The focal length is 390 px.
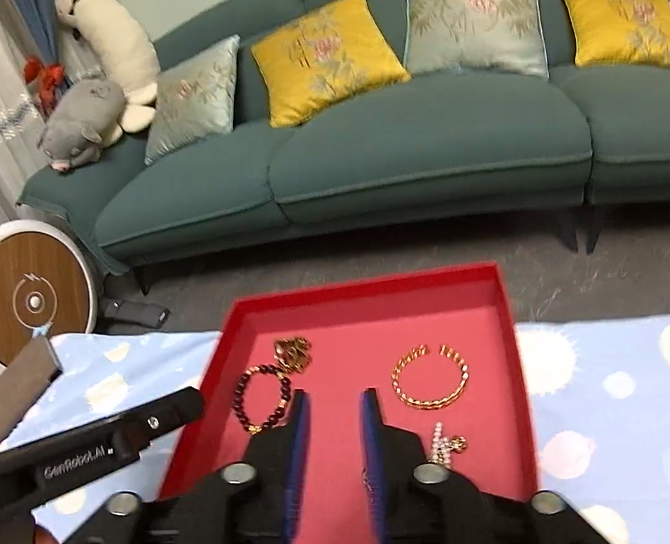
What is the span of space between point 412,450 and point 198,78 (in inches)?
54.34

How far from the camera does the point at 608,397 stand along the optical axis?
0.695 feet

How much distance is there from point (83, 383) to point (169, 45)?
1540 mm

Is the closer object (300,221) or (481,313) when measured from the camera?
(481,313)

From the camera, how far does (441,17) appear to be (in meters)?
0.889

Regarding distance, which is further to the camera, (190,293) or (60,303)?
(190,293)

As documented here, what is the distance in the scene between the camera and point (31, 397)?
0.419 meters

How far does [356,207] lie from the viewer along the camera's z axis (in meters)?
0.822

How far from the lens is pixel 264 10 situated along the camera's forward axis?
1184 millimetres

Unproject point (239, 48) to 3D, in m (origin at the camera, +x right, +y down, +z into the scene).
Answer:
(-0.341, -0.818, 1.206)

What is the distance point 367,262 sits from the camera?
1075 mm

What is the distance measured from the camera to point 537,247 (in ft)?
2.943

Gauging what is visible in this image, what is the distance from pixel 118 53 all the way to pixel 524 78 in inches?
64.47

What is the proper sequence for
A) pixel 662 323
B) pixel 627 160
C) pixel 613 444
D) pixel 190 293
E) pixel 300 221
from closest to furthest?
pixel 613 444 → pixel 662 323 → pixel 627 160 → pixel 300 221 → pixel 190 293

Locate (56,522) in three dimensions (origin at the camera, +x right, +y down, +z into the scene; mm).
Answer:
(-289, 250, 254)

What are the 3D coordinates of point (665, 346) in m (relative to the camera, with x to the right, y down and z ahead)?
(0.261, 0.053, 0.217)

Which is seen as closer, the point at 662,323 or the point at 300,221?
the point at 662,323

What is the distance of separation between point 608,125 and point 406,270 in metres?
0.615

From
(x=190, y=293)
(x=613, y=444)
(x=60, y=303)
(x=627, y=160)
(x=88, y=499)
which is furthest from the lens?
(x=190, y=293)

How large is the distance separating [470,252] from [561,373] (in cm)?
75.7

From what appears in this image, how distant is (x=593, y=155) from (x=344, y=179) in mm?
521

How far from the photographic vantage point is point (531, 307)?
767 mm

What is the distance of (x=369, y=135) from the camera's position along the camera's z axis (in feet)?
2.604
